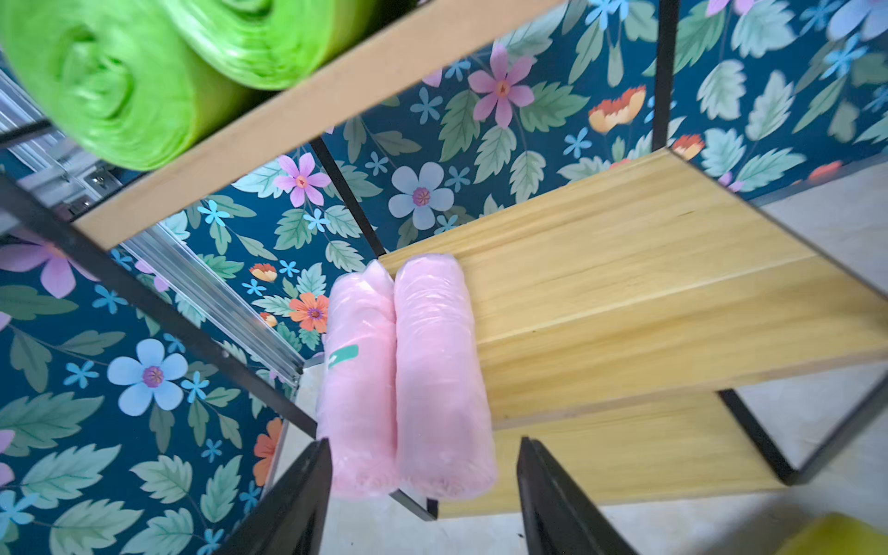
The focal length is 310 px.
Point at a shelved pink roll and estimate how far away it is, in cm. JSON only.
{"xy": [445, 432], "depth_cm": 13.3}
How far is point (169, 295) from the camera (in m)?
0.441
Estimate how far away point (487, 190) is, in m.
0.416
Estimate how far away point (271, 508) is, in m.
0.069
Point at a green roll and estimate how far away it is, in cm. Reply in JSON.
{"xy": [109, 70], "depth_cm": 8.0}
